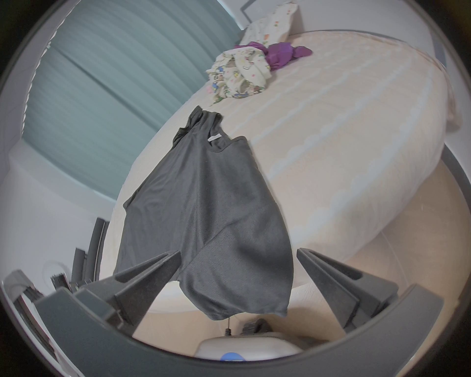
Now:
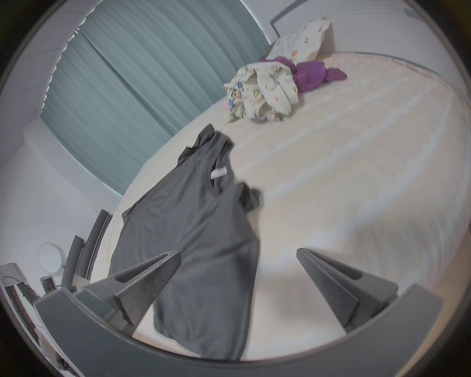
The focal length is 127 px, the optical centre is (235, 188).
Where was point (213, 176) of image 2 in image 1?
[210, 140]
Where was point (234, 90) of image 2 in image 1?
[216, 74]
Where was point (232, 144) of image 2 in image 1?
[222, 116]
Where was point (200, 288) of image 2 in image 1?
[215, 213]
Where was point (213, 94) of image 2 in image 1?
[192, 84]
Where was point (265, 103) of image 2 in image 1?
[244, 80]
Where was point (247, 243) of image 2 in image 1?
[246, 165]
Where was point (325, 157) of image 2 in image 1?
[293, 107]
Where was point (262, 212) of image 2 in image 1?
[253, 148]
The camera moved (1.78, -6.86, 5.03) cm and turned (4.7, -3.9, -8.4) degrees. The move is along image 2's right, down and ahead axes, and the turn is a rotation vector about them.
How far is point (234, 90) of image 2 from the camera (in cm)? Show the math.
Match in image 1: (216, 74)
Lens distortion: too large to triangulate
Estimated depth ~ 32.3 cm
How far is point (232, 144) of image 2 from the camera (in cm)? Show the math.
Match in image 1: (222, 116)
Lens distortion: too large to triangulate
Estimated depth ~ 28.3 cm
